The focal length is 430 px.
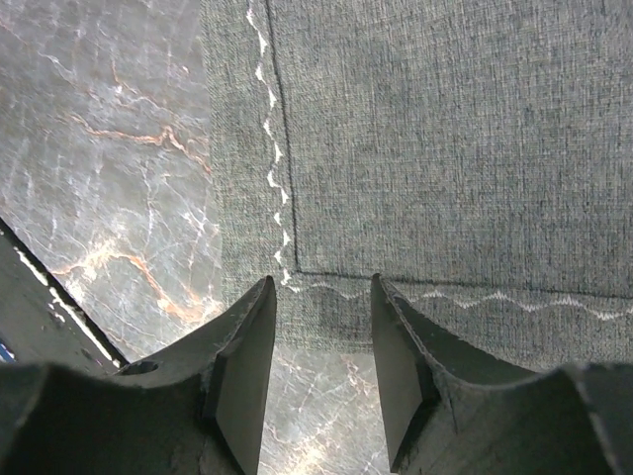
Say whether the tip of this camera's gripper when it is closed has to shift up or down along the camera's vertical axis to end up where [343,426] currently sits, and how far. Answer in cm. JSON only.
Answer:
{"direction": "down", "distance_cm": 6.6}

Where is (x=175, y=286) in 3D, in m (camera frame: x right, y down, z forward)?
(-0.069, 0.024, 0.210)

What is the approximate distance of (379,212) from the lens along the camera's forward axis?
167 mm

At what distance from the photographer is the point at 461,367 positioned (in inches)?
2.87

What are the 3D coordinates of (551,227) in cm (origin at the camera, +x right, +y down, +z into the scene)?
(8.1, -0.4, 14.4)

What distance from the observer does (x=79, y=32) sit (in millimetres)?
209

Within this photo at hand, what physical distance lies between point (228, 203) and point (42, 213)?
119mm

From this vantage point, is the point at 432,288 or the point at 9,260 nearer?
the point at 432,288

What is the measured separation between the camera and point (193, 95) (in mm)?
192

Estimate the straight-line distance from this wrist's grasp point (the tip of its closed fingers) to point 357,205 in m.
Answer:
0.039

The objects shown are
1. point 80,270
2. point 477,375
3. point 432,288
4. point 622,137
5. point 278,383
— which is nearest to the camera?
point 477,375

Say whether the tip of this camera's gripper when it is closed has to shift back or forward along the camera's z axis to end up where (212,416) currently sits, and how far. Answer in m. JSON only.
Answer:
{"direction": "back", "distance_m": 0.086}

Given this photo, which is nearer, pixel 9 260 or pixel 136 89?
pixel 136 89

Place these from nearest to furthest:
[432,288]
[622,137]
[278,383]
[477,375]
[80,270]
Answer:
[477,375] → [622,137] → [432,288] → [278,383] → [80,270]

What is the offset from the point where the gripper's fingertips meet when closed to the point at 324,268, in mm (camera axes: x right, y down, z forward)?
(1, -4, 29)

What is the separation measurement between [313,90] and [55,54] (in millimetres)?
142

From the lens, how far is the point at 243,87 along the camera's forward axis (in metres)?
0.180

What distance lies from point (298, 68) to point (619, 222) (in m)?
0.128

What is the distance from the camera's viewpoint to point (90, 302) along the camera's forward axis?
23.2 centimetres

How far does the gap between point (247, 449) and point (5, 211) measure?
230mm

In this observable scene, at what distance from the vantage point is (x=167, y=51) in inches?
7.61

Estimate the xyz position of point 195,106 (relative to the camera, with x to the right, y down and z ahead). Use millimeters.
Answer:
(-54, -59, 192)

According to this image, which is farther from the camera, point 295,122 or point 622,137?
point 295,122

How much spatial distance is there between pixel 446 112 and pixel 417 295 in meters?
0.069

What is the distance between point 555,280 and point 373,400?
88 mm

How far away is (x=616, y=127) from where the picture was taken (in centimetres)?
13.4

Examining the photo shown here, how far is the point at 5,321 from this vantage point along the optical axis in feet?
0.842
